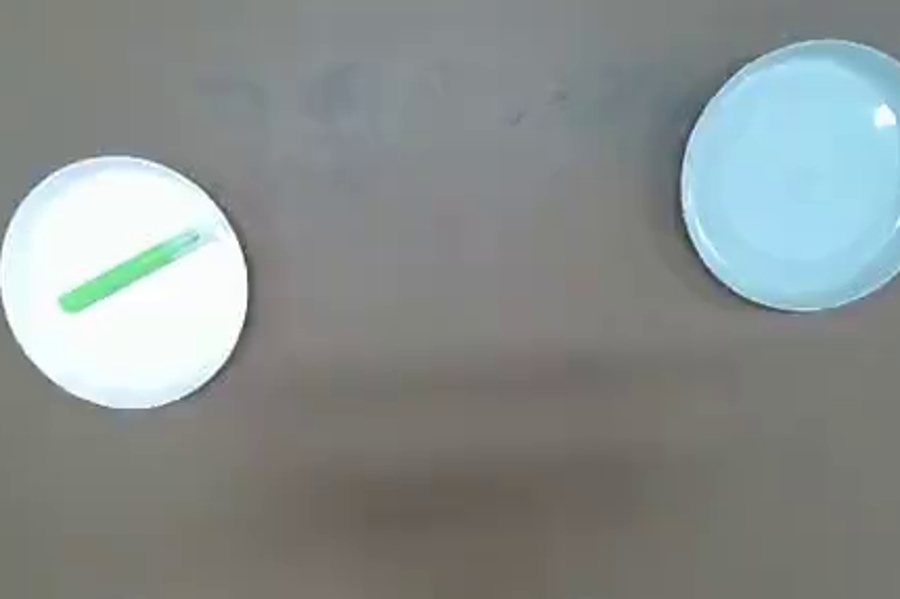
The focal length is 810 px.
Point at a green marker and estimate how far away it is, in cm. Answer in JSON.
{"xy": [162, 254], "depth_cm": 59.9}
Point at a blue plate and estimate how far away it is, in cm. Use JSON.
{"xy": [819, 156], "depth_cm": 57.1}
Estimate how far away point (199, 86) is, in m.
0.581
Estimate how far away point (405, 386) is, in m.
0.616
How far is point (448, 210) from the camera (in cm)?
59.2
